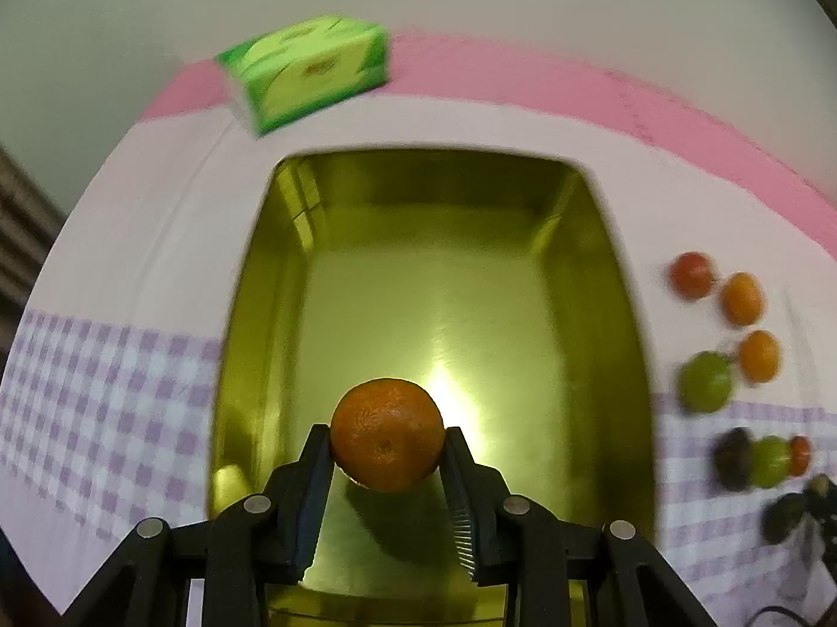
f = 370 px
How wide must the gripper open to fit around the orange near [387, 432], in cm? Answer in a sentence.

The real width of the orange near [387, 432] is roughly 3.4 cm.

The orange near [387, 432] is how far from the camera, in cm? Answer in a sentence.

In this image, the depth of the orange near [387, 432] is roughly 10.1 cm.

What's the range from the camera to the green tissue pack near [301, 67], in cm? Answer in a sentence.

Looking through the camera, the green tissue pack near [301, 67] is about 22.2 cm away.

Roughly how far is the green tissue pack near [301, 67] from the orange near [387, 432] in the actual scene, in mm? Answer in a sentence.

Taking depth into account, the green tissue pack near [301, 67] and the orange near [387, 432] are 274 mm apart.

